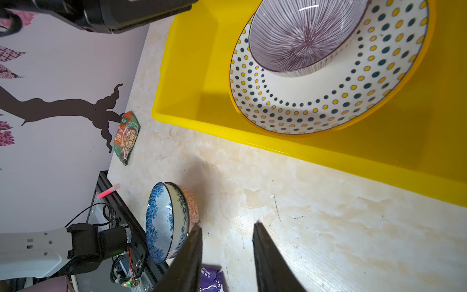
is the robot's gripper to the right of the purple-lined bowl seen at <300, 31>?
(A) Yes (B) No
=> (B)
Given the purple-lined bowl seen at <300, 31>, is the yellow bin seen at <404, 148> left or right of it in the image?
(A) right (B) left
=> (A)
can you tell me if the purple-lined bowl seen at <300, 31> is down or up from the yellow bin seen at <404, 148> in the picture?
(A) up (B) down
=> (A)
